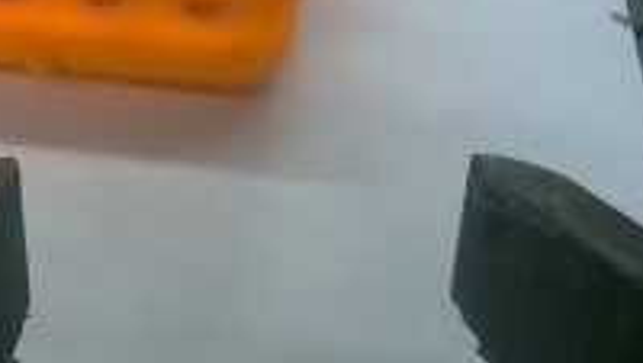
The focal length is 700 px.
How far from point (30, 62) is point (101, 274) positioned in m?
0.051

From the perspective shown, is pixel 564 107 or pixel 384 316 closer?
pixel 384 316

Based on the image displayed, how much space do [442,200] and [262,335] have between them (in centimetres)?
5.0

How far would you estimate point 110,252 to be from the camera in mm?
140

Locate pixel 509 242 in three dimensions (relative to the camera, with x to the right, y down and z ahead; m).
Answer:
(0.023, 0.008, 0.094)

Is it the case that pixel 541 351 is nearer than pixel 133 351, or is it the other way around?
pixel 541 351

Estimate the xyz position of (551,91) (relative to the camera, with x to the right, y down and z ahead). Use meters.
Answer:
(0.053, -0.021, 0.178)

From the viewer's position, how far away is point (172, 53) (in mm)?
144

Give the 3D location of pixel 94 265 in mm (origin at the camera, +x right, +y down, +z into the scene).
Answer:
(-47, 17, 138)

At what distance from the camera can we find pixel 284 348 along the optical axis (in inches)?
5.28

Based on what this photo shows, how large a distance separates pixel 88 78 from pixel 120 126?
0.016 metres

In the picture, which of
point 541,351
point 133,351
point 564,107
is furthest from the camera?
point 564,107

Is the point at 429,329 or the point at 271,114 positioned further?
the point at 271,114

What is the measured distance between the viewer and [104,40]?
14.1 cm

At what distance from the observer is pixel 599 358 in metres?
0.079

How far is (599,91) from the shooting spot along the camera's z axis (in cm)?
18.0

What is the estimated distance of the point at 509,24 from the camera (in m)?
0.190

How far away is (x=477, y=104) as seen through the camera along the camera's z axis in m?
0.172

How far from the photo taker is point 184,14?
0.459 ft

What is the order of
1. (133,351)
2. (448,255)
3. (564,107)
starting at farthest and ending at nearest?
(564,107)
(448,255)
(133,351)

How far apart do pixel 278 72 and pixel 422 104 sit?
35 mm

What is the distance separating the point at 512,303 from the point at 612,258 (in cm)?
1.8

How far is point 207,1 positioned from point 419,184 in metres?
0.060
